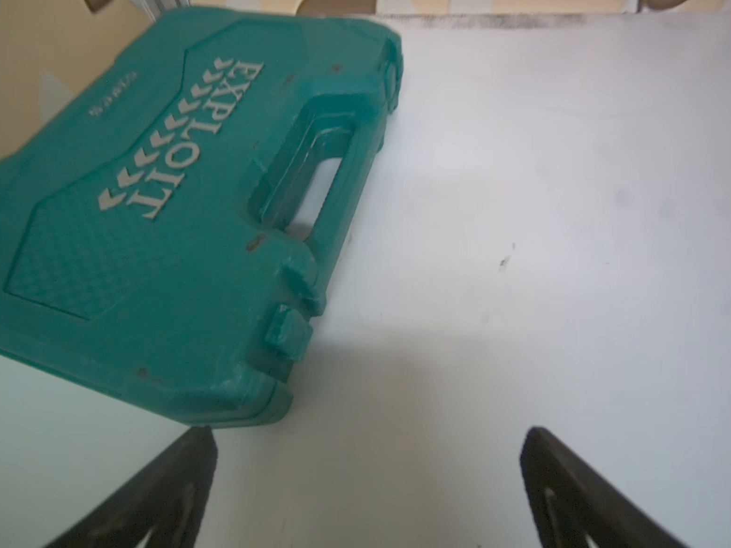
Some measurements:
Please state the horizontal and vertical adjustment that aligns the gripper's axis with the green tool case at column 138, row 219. Left: 101 mm, up: 42 mm.
